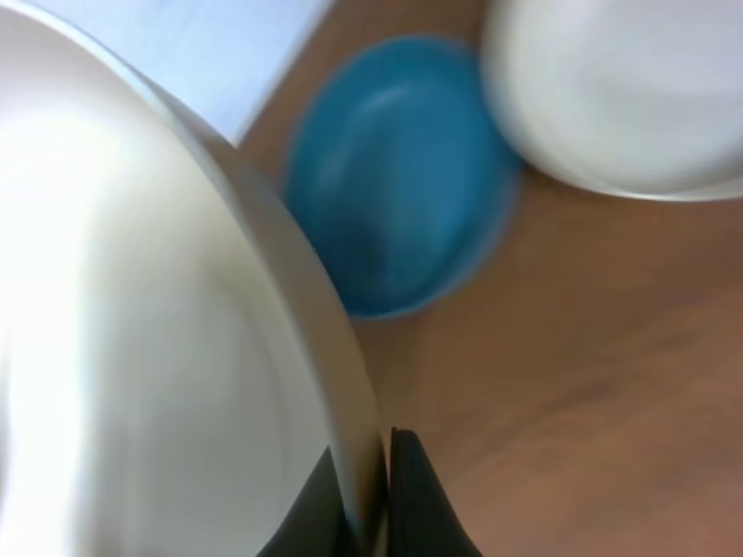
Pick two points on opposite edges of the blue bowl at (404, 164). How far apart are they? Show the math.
Physical size ≈ 19.1 cm
Edge pixels: (346, 66), (460, 282)
Size in the image = √((460 − 346)² + (282 − 66)²) = 244 px
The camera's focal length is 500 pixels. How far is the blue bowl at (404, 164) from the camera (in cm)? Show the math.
Depth = focal length × physical size ÷ size in the image = 500 × 19.1 ÷ 244 = 39.1 cm
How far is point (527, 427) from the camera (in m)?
0.325
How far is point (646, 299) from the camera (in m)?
0.288
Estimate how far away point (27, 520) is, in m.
0.159
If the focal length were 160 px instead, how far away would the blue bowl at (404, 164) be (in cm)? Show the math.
Depth = focal length × physical size ÷ size in the image = 160 × 19.1 ÷ 244 = 12.5 cm
